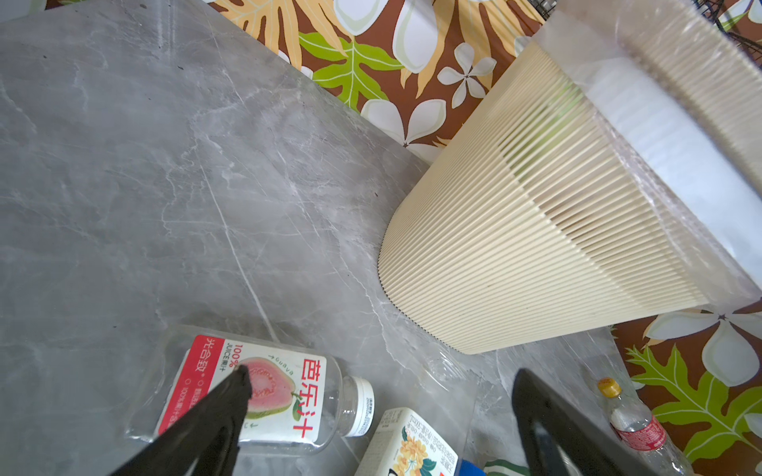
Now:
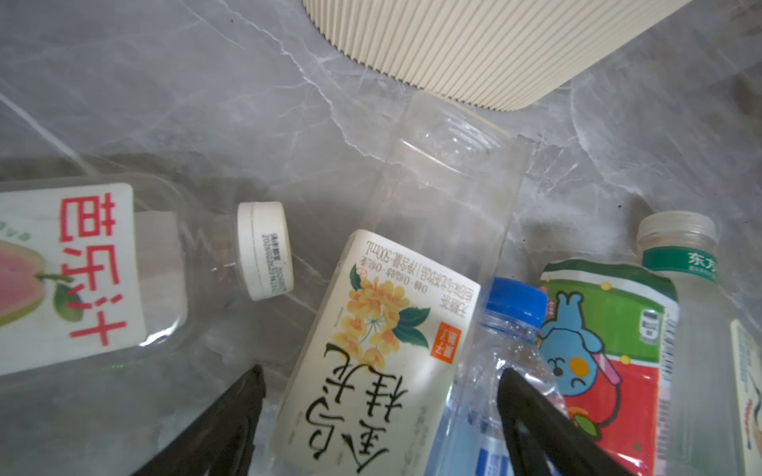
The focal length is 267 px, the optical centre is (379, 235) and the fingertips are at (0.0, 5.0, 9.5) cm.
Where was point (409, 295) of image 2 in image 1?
[428, 451]
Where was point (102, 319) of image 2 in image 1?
[305, 423]
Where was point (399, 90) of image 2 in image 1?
[414, 327]
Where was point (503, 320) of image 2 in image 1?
out of view
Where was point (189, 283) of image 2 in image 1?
[338, 416]
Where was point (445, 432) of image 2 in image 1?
out of view
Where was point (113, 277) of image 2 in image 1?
[314, 402]
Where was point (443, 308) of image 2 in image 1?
[442, 464]
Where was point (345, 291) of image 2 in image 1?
[399, 440]
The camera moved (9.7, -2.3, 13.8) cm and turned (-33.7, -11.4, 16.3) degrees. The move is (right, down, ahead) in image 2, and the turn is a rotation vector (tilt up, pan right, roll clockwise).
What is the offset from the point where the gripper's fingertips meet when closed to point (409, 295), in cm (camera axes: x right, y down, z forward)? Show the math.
In image 1: (428, 451)
Lens distortion: small
Without the rotation = (428, 451) rotated by (33.7, 11.4, -16.3) degrees = (500, 243)
Disparity in x = 500 − 409 = 91 px
Pixels from centre = 500 − 379 = 121 px
Depth = (focal length × move right − pixels from centre × move ahead) / disparity = (267 × 9.7 − 121 × 13.8) / 91 = (2589.9 − 1669.8) / 91 = 920.1 / 91 = 10.1 cm
Right of the camera ≈ 1.1 cm
Down from the camera ≈ 2.1 cm
Offset = (right, down, depth) − fingertips = (1.1, 2.1, 10.1) − (0.0, 5.0, 9.5) = (1.1, -2.9, 0.6) cm
Between the fingers? no
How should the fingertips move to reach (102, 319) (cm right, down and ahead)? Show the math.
In image 1: (305, 423)
Lens distortion: small
Without the rotation = (305, 423) rotated by (33.7, 11.4, -16.3) degrees = (393, 245)
Disparity in x = 393 − 102 = 291 px
Pixels from centre = 393 − 379 = 14 px
Depth = (focal length × move right − pixels from centre × move ahead) / disparity = (267 × 9.7 − 14 × 13.8) / 291 = (2589.9 − 193.2) / 291 = 2396.7 / 291 = 8.2 cm
Right of the camera = (x − centre x) × depth / focal length = (102 − 379) × 8.2 / 267 = -8.5 cm
Down from the camera = (y − centre y) × depth / focal length = (319 − 235) × 8.2 / 267 = 2.6 cm
Offset = (right, down, depth) − fingertips = (-8.5, 2.6, 8.2) − (0.0, 5.0, 9.5) = (-8.5, -2.4, -1.3) cm
Between the fingers? no
